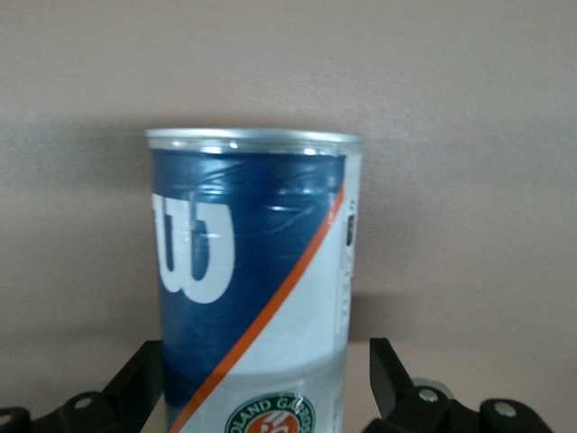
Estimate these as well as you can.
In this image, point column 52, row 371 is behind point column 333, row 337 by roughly 6.8 cm.
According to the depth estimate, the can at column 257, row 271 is 10.3 cm from the camera.
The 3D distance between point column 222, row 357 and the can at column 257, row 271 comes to 3.1 cm.
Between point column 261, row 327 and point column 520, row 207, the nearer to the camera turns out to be point column 261, row 327.
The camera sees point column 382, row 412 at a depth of 12.9 cm.
